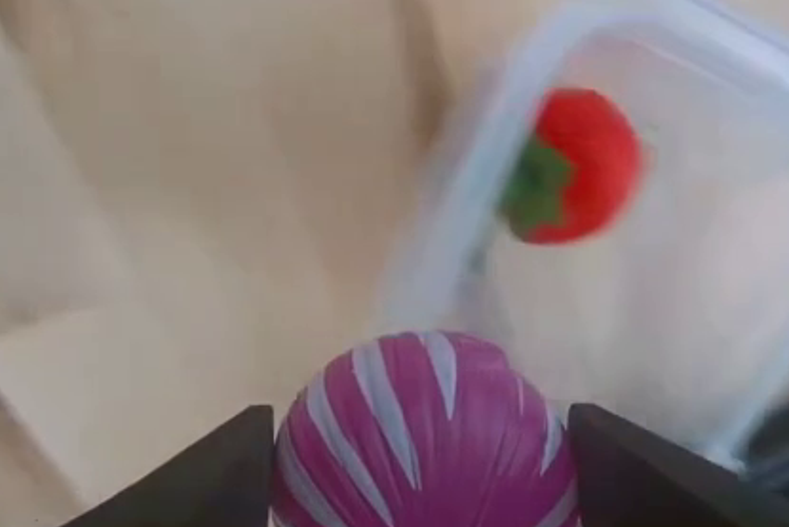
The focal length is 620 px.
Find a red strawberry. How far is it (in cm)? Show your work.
Location: (573, 179)
Endpoints: (545, 242), (609, 102)
Size in pixels = sqrt((609 - 545)^2 + (242 - 102)^2) = 154 px
Physical size: about 3.6 cm
Depth = focal length * physical size / size in pixels = 620 * 3.6 / 154 = 14.5 cm
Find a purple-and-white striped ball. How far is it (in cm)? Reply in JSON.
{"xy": [424, 514], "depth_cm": 9.2}
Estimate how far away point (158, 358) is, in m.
0.174
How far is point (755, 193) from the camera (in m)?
0.214
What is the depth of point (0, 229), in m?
0.146
